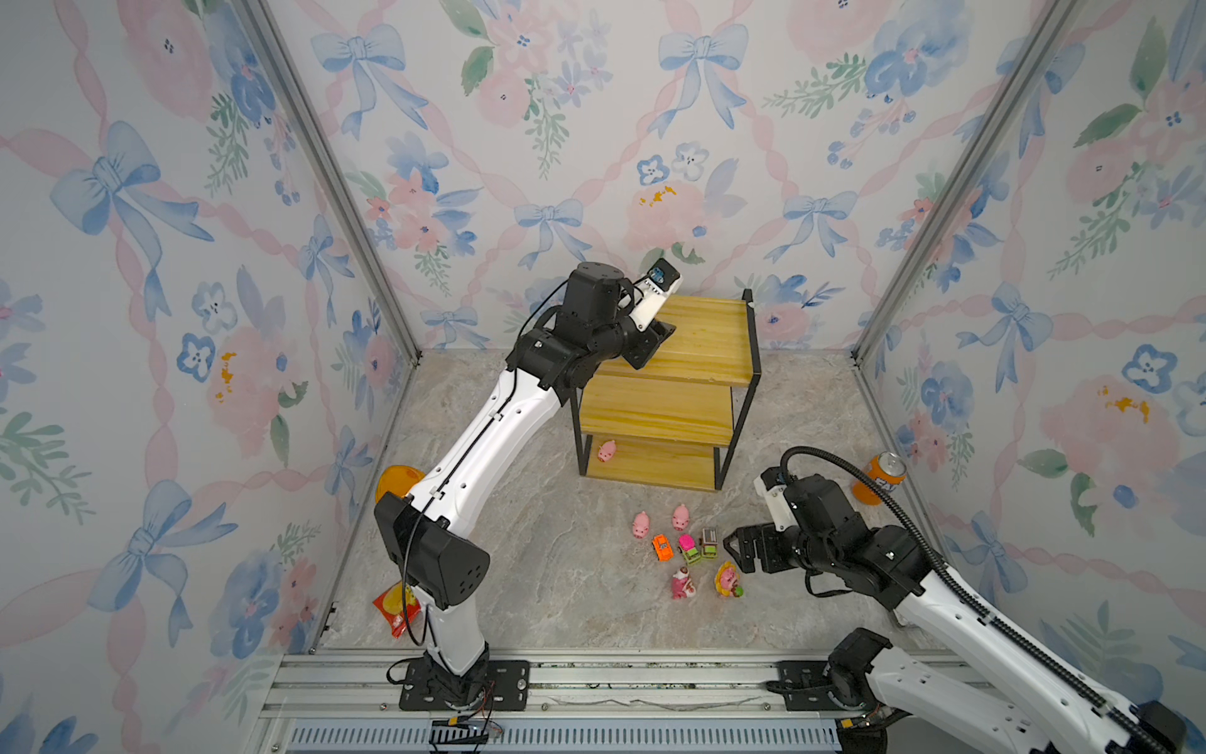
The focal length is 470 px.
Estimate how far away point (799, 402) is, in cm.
112.8
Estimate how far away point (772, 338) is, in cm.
122.9
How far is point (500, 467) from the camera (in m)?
0.495
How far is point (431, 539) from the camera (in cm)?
43.8
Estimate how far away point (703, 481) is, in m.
0.979
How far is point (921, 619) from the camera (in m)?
0.500
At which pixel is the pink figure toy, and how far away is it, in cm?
(683, 587), 81.7 cm
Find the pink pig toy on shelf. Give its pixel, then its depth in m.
(605, 453), 0.997 m
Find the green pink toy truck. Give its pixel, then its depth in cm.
(686, 543), 87.8 cm
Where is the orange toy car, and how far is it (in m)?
(663, 551), 0.877 m
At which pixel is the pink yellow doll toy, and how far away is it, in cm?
(727, 580), 81.7 cm
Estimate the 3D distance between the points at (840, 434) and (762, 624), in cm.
47.9
